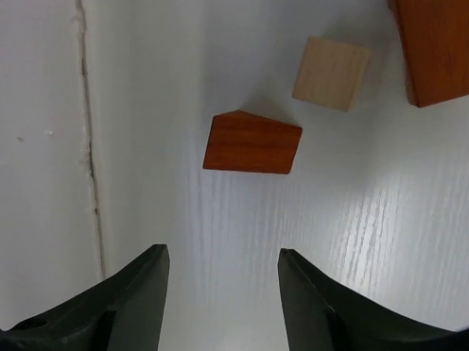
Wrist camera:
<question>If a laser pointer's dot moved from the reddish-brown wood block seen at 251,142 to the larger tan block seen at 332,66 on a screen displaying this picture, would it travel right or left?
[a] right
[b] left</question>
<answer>a</answer>
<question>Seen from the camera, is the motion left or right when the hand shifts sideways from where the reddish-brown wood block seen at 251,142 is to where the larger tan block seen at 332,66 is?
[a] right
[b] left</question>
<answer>a</answer>
